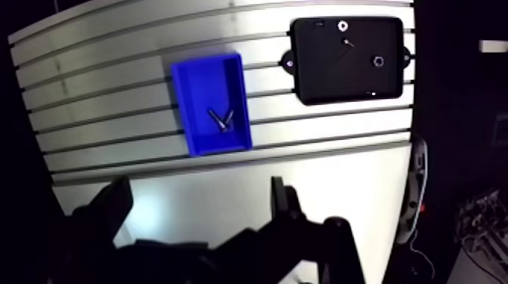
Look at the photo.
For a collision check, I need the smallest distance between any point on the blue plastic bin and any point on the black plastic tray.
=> 0.09 m
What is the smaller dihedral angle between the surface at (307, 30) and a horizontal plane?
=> 2 degrees
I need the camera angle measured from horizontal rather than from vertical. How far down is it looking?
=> 68 degrees
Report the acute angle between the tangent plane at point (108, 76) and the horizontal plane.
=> 0 degrees
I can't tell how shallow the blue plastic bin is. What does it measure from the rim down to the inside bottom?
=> 0.07 m
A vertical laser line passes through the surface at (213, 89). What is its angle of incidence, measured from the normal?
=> 3 degrees
